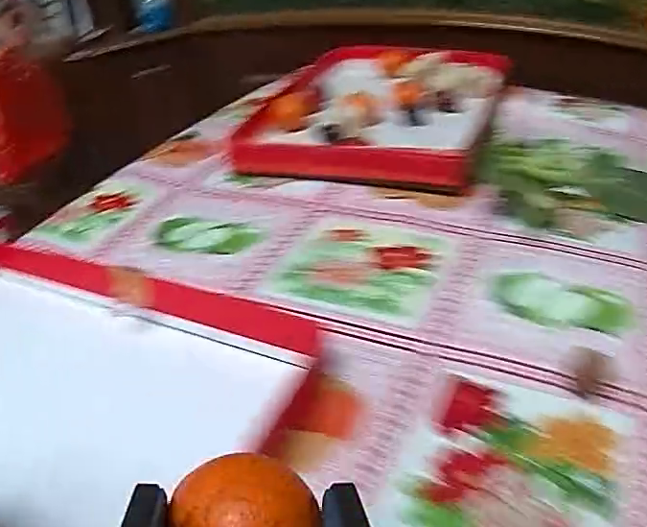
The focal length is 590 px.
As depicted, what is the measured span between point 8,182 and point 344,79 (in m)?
1.079

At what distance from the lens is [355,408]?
26.5cm

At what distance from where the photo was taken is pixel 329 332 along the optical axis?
1.022 ft

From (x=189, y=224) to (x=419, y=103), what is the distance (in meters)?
0.263

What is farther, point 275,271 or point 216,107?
point 216,107

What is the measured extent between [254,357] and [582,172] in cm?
28.5

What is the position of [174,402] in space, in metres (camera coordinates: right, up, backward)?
(-0.070, -0.065, -0.268)

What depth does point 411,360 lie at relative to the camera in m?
0.288

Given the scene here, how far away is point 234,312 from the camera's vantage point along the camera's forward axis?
29.3 centimetres

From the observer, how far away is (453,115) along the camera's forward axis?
55.1cm

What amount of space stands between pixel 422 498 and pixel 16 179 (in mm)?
1443

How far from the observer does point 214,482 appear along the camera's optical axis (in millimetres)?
108

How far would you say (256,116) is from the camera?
534 mm

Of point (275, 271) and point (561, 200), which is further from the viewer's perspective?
point (561, 200)

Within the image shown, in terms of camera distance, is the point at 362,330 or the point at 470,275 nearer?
the point at 362,330

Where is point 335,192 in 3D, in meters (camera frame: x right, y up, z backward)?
(0.009, 0.054, -0.452)

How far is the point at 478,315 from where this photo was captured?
0.313 meters
